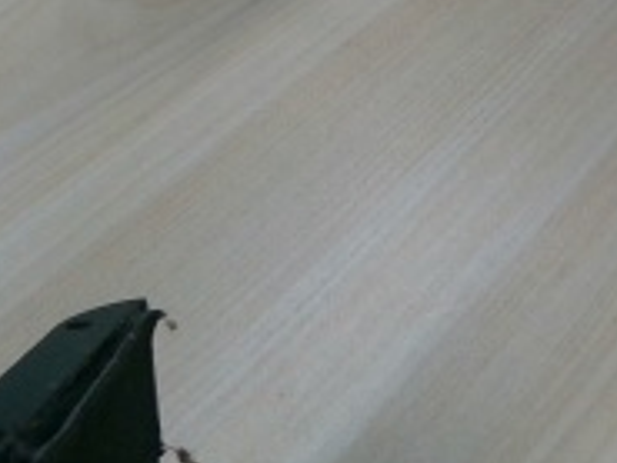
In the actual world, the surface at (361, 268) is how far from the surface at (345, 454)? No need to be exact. 46 millimetres
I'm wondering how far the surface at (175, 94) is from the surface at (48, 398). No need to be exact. 145 millimetres
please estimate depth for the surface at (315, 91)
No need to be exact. 209 millimetres
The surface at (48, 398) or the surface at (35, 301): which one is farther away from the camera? the surface at (35, 301)
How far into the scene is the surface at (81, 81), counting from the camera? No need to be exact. 213 millimetres
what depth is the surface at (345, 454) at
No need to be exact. 151 millimetres
